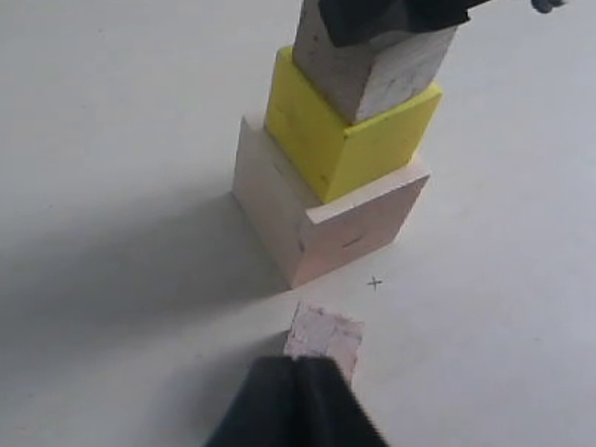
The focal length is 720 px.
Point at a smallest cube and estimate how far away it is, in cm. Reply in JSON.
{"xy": [323, 337], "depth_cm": 38.7}
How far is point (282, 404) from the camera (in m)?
0.10
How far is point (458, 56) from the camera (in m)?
0.57
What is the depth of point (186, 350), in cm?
41.4
